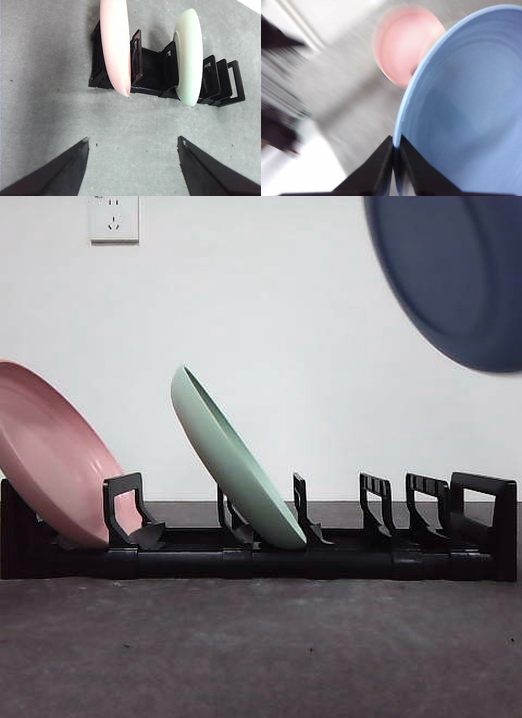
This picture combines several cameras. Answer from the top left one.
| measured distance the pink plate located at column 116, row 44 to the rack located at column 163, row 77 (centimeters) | 22.2 |
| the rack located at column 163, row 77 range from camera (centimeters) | 45.0 |
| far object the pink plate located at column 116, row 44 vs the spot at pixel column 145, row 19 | spot at pixel column 145, row 19 |
